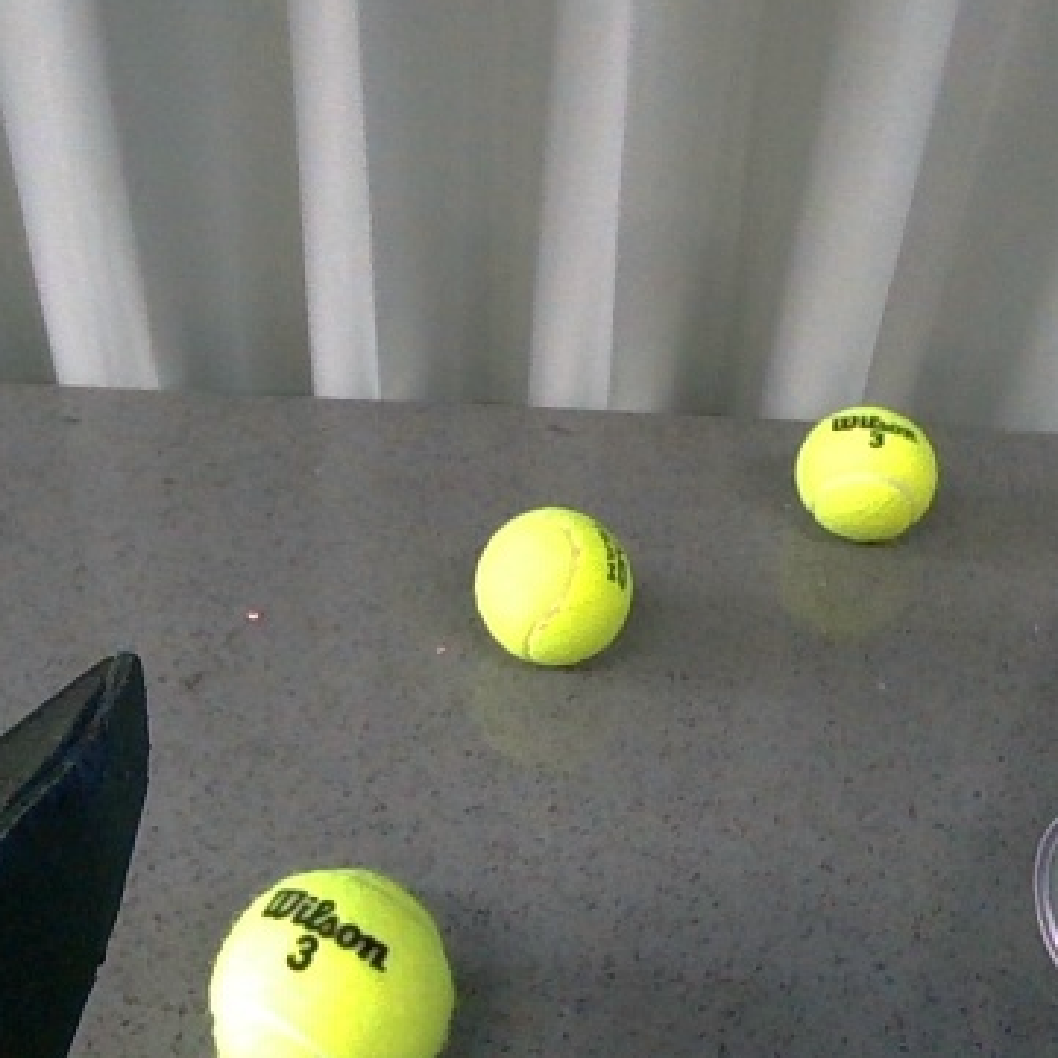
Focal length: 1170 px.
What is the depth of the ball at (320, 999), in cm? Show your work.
Real size ≈ 6.8 cm
Edge pixels: (209, 999), (455, 999)
Apparent size = 455 - 209 = 246 px
Depth = focal length · real size / apparent size = 1170 · 6.8 / 246 = 32.3 cm
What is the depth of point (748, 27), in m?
0.60
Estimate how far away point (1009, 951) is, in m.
0.40
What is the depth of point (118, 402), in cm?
69.1
